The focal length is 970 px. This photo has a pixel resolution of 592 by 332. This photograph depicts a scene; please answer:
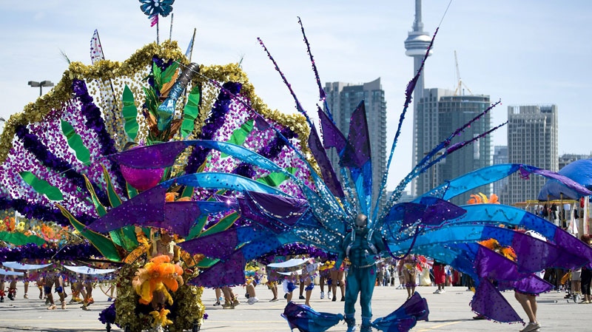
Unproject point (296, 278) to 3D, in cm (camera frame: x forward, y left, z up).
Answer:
(1834, -1, -213)

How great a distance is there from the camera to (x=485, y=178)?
13000 millimetres

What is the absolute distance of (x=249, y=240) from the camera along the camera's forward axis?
44.1 ft

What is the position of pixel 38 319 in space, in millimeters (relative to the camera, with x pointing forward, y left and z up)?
(19250, 5136, -3065)

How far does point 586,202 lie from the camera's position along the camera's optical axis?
32.4 meters

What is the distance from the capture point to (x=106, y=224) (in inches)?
505

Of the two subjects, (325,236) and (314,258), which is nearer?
(325,236)

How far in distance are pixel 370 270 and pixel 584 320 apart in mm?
6483

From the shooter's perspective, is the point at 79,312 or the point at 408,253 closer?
the point at 408,253

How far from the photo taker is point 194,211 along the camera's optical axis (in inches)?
524

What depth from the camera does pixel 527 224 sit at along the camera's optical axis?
507 inches

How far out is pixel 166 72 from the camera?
16.4m

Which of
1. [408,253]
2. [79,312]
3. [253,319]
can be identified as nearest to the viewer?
[408,253]

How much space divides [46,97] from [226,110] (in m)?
3.11

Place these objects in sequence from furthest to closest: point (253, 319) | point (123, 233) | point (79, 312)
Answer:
point (79, 312)
point (253, 319)
point (123, 233)

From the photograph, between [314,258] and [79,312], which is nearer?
[314,258]

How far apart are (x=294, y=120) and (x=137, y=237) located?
11.2 ft

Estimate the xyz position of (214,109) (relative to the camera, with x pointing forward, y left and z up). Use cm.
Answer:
(1662, 139, 97)

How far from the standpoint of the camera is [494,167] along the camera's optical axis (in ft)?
42.9

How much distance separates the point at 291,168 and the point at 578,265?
18.6 feet

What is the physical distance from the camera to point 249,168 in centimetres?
1675

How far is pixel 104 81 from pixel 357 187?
5.49m

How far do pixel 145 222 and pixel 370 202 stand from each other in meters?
3.11
